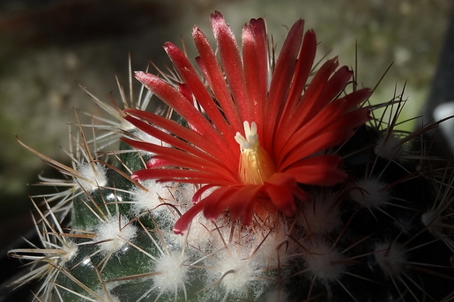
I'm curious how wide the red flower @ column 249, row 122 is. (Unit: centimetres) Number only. 3.5
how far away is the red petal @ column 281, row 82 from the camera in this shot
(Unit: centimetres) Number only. 11.8
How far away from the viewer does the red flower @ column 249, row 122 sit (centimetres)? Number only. 12.1
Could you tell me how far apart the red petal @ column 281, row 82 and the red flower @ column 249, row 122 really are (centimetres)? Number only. 0.8
